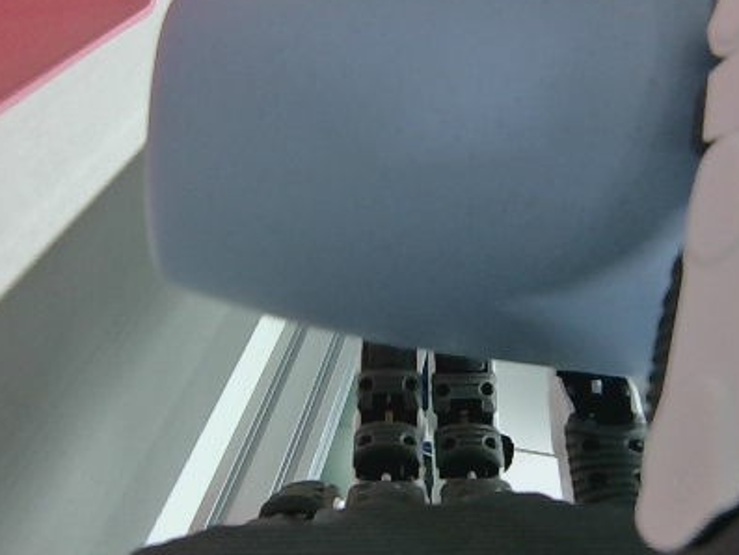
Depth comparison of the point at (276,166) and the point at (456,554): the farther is the point at (276,166).
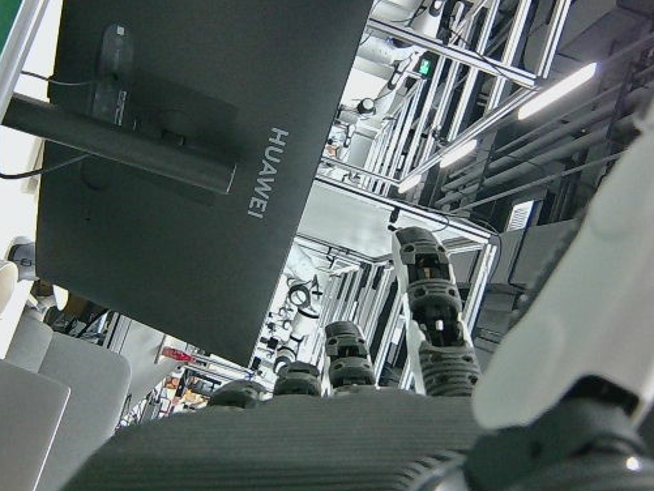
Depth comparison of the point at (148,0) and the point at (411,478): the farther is the point at (148,0).
